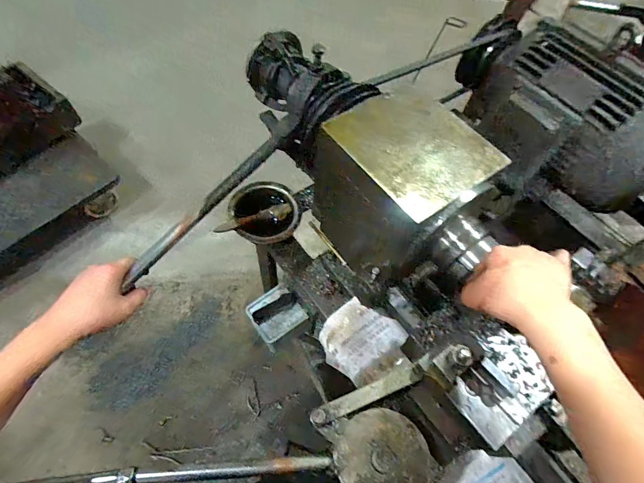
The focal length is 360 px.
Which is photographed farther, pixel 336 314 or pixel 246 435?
pixel 246 435

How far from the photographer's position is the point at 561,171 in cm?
58.9

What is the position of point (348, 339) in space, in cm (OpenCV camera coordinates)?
(4.5, 17.3, 61.3)

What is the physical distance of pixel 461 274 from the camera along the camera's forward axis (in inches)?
16.65

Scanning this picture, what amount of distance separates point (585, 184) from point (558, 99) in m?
0.14

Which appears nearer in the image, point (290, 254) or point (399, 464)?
point (399, 464)

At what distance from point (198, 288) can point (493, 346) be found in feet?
4.07

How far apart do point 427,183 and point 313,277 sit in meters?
0.32

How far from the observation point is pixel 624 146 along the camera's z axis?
53.5 cm

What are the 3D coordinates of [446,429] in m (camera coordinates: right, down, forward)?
(0.144, 0.220, 0.405)

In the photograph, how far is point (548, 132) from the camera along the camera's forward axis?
1.771 ft

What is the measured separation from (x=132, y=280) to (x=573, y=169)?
26.09 inches

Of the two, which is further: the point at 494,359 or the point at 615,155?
the point at 615,155

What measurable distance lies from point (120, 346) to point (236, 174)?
38.64 inches

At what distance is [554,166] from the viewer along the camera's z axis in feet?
1.94

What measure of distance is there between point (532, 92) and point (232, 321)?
1.22m

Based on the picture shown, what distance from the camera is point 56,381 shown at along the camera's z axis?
101.2 centimetres

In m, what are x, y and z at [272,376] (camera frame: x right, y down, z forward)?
(-0.183, 0.492, 1.256)

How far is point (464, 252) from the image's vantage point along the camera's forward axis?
42.4cm

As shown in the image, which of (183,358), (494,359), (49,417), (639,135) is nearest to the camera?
(494,359)

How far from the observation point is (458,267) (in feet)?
1.40

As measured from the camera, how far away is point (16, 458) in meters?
0.95

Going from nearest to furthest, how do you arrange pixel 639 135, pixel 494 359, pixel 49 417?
pixel 494 359, pixel 639 135, pixel 49 417
